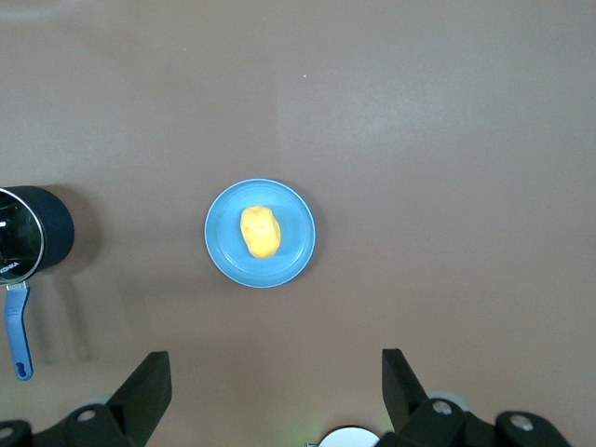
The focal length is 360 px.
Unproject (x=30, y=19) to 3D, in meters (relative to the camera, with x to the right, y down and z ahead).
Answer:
(-0.461, -0.352, 0.611)

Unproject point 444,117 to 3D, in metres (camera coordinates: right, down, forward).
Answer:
(0.243, -0.181, 0.604)

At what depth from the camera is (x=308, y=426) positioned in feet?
2.38

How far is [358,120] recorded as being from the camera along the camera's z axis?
0.61 metres

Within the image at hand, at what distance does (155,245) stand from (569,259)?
75.2 centimetres

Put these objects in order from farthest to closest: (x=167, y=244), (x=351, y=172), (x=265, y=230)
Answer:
1. (x=167, y=244)
2. (x=351, y=172)
3. (x=265, y=230)

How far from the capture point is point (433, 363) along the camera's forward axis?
68.5 centimetres

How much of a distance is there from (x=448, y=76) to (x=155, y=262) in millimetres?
613

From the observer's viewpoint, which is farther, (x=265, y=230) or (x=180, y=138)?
(x=180, y=138)

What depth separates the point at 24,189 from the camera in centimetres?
62.2

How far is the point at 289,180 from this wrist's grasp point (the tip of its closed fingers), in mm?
493

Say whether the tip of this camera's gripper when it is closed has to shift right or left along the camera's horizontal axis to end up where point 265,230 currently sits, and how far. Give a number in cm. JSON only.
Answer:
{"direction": "left", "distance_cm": 4.5}

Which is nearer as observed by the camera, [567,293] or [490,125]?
[490,125]

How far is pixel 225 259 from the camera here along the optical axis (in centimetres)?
65.3

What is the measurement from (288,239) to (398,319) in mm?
256

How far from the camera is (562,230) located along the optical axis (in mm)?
627

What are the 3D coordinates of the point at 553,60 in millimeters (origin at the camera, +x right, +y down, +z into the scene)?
(411, -268, 580)

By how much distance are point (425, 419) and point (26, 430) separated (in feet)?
0.36

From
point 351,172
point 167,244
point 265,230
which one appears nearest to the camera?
point 265,230

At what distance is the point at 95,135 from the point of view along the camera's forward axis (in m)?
0.64

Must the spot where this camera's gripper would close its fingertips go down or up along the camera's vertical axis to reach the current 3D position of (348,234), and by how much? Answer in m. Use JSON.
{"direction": "up", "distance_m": 0.043}

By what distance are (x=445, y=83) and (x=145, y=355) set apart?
75.0cm

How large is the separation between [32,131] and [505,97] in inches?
32.60

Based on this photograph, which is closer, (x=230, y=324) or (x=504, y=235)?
(x=504, y=235)

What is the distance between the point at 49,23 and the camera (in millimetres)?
611

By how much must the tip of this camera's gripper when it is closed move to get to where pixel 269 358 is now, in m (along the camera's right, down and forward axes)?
(-0.049, 0.201, 0.537)

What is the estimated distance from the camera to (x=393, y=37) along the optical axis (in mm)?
586
